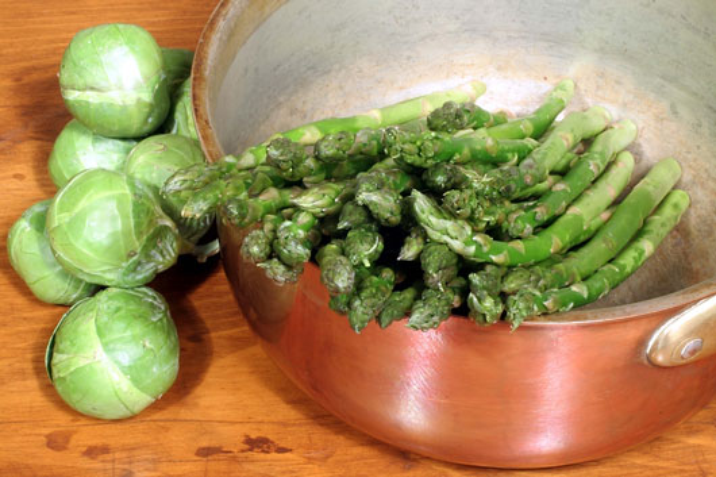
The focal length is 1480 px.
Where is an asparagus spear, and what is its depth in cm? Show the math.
Location: (364, 122)
Edge pixels: (231, 160), (482, 87)
Size in the image = √((482 − 231)² + (160 − 87)²) = 261 px
True size ≈ 9.2 cm
Distance from the camera = focal length × true size ÷ size in the image = 1480 × 9.2 ÷ 261 = 52.2 cm
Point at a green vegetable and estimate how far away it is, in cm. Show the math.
Location: (532, 243)
Edge pixels: (435, 241), (624, 187)
Size in the image = √((624 − 435)² + (241 − 187)²) = 197 px
True size ≈ 5.8 cm
Distance from the camera = focal length × true size ÷ size in the image = 1480 × 5.8 ÷ 197 = 43.6 cm
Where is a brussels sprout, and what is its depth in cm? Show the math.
Location: (114, 353)
Edge pixels: (62, 399), (166, 306)
Size in the image = √((166 − 62)² + (399 − 306)²) = 140 px
True size ≈ 4.6 cm
Distance from the camera = focal length × true size ÷ size in the image = 1480 × 4.6 ÷ 140 = 48.6 cm
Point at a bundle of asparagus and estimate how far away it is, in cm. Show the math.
Location: (446, 210)
Edge pixels: (162, 193), (685, 206)
Size in the image = √((685 − 162)² + (206 − 193)²) = 523 px
True size ≈ 15.2 cm
Distance from the camera = focal length × true size ÷ size in the image = 1480 × 15.2 ÷ 523 = 43.0 cm
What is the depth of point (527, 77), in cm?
59.2
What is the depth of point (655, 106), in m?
0.569
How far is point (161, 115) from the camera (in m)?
0.551
